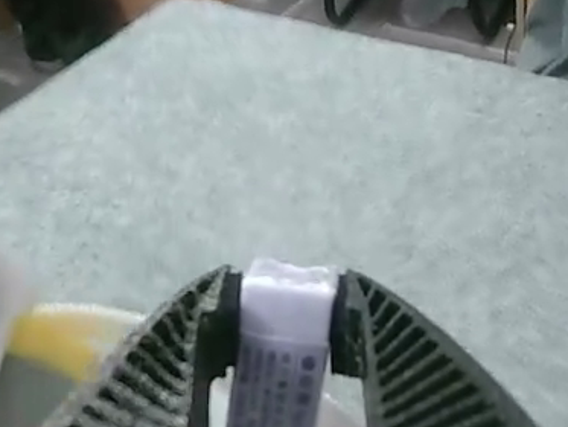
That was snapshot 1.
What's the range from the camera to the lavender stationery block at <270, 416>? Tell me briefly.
Roughly 13.0 cm from the viewpoint.
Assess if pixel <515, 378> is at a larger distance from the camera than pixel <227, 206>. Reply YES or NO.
NO
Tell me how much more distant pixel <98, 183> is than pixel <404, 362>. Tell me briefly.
40.6 cm behind.
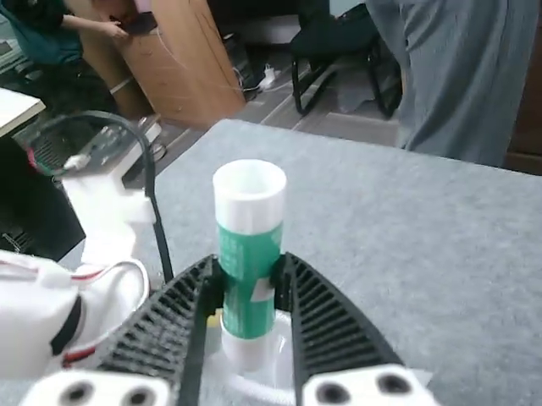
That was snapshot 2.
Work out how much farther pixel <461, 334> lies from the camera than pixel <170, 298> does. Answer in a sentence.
I'd say 24.3 cm.
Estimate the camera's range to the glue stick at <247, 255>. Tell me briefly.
About 11.6 cm from the camera.
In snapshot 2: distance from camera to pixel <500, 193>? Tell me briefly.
44.1 cm from the camera.
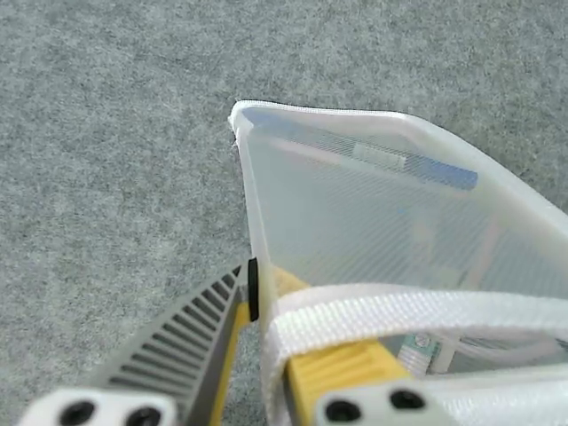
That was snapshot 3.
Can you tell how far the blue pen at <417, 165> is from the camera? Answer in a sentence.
I'd say 20.8 cm.
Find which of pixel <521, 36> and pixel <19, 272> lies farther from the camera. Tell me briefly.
Pixel <521, 36>, by depth.
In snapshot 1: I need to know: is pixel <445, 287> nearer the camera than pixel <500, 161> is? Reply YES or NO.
YES
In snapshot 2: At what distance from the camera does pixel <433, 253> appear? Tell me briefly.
Approximately 41.5 cm.
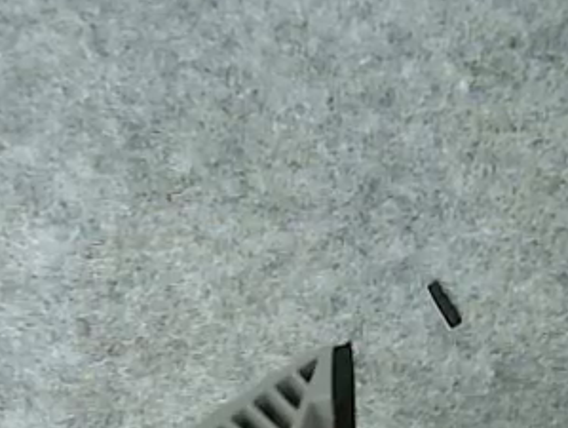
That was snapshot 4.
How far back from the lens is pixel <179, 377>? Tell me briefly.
About 22.3 cm.
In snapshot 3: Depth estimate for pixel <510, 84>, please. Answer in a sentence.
Pixel <510, 84> sits about 30.1 cm away.
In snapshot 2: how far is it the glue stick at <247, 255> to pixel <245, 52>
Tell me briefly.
Around 210.6 cm.
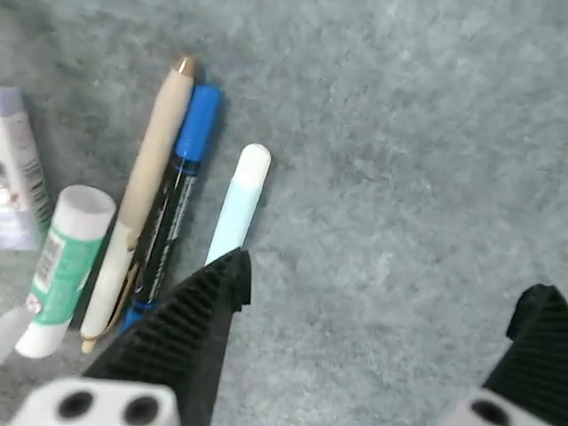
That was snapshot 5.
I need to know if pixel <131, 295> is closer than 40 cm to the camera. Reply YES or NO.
YES
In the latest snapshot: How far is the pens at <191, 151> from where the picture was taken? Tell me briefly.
14.0 cm.
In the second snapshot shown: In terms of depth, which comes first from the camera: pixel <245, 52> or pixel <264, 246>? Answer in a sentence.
Pixel <264, 246> sits closer.
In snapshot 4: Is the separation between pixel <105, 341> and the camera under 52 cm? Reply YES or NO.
YES
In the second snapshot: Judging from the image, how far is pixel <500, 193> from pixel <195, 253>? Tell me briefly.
About 38.1 cm, straight-line.
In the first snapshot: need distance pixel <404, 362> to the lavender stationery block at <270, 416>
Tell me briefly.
Approximately 3.6 cm.
